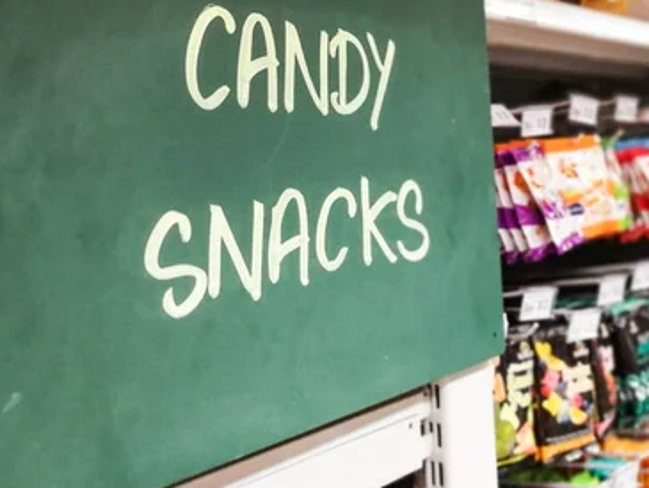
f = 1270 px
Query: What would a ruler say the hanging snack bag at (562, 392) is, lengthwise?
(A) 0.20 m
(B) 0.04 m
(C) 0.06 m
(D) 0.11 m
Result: A
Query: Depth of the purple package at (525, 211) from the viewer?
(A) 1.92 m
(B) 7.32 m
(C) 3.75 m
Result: A
